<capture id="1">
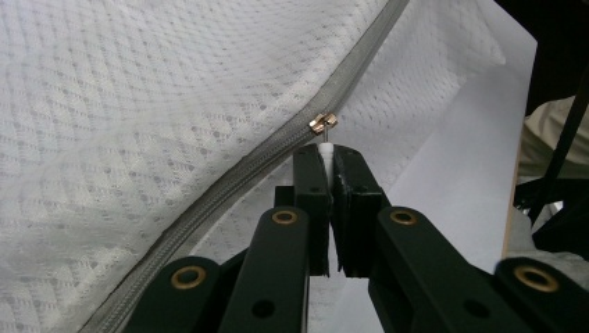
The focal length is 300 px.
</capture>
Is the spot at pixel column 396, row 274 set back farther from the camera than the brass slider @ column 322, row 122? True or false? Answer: False
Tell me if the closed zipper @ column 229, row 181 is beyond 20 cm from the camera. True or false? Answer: False
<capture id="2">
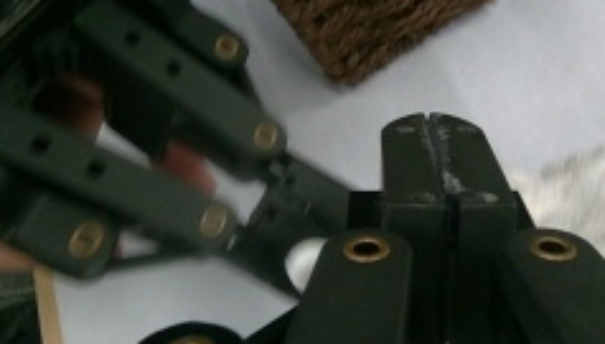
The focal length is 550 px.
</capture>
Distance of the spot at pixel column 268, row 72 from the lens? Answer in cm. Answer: 23.5
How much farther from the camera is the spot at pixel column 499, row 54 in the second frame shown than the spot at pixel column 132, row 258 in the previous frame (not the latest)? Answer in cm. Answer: 9.6
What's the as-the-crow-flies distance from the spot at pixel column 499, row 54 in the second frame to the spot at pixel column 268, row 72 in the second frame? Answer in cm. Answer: 9.6
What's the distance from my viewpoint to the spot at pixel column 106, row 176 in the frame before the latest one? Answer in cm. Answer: 9.9
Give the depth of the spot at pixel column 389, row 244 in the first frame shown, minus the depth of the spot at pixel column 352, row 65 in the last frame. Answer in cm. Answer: -13.6
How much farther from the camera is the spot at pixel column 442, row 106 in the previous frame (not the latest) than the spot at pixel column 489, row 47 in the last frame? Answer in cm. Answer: 3.3
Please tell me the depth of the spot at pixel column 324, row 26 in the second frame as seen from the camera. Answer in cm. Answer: 18.3
